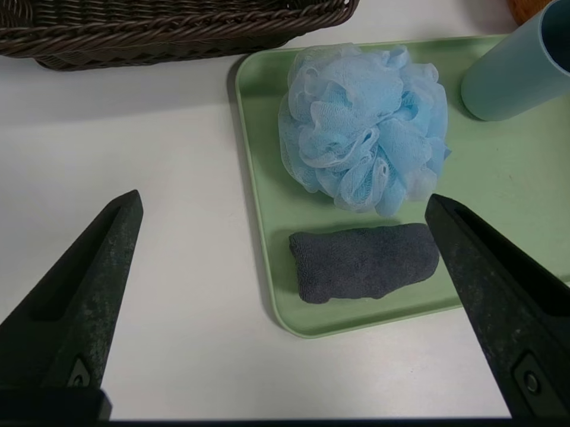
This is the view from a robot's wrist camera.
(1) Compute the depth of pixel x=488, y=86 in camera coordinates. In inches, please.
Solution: approx. 14.6 inches
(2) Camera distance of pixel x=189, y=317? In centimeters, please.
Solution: approx. 32.2 centimeters
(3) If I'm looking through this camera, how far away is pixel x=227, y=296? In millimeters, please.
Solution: approx. 332 millimeters
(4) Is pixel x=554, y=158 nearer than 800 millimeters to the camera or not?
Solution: yes
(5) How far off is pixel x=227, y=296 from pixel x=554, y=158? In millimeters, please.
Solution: approx. 374 millimeters
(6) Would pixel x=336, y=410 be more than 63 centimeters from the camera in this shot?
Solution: no
